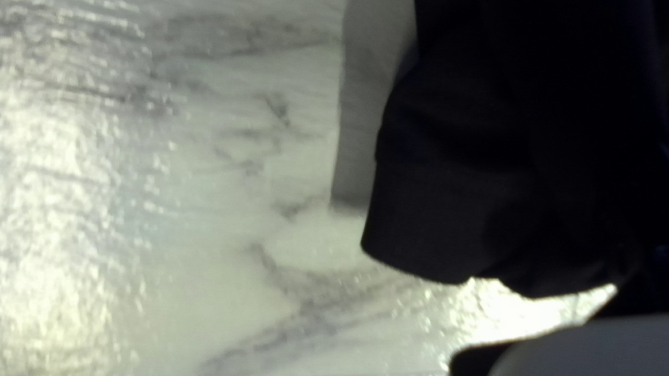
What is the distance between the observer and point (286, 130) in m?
0.187

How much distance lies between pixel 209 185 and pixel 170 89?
1.21 inches

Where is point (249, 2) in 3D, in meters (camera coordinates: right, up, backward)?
(-0.022, 0.050, -0.171)

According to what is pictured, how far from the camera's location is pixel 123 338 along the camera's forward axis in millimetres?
210

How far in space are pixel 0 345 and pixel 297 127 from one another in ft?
0.380

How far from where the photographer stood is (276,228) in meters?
0.200

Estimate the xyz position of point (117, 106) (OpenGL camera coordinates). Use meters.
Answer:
(-0.059, 0.023, -0.179)

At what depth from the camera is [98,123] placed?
180 millimetres

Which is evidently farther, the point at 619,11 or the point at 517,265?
the point at 517,265

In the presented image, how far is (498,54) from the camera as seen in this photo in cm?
17.1

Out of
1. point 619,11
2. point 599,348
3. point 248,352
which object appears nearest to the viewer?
point 599,348

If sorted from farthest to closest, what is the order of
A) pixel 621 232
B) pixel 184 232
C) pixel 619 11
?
1. pixel 184 232
2. pixel 619 11
3. pixel 621 232

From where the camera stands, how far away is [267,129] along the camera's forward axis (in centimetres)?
18.6

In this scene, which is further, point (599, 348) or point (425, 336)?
point (425, 336)

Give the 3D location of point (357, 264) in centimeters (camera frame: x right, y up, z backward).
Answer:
(0.8, -2.6, -20.8)

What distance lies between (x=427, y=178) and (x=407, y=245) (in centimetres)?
2.4

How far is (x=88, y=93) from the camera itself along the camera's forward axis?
0.177 m

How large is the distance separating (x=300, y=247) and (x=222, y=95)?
0.180 ft

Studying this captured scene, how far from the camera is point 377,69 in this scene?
0.596 feet

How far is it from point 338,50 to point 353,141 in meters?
0.028

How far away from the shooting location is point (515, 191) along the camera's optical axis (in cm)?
18.0

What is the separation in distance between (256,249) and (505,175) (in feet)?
0.268

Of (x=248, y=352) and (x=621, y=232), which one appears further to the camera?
(x=248, y=352)
